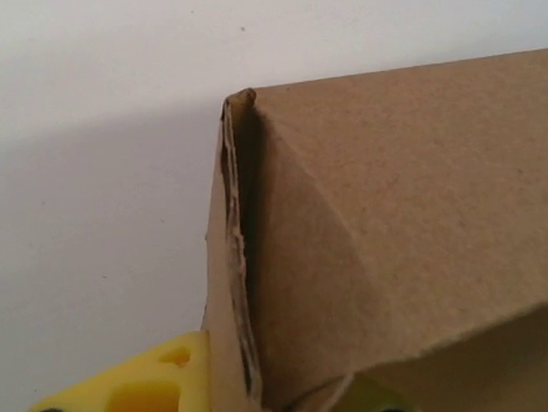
How much distance separates the camera from the point at 178,156 (centimetres)? Format: JSON
Answer: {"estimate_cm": 17.0}
Compare the depth of the point at 112,265 and the point at 486,346; which is closer to the camera? Format: JSON
Answer: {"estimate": "point at 112,265"}
Estimate how far from the lens the point at 32,16 is. Report lengths in centimetres. Format: JSON
Answer: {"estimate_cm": 18.0}
The point at 75,167 vs the point at 57,1: is the first one nearer the camera? Format: JSON
Answer: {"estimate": true}
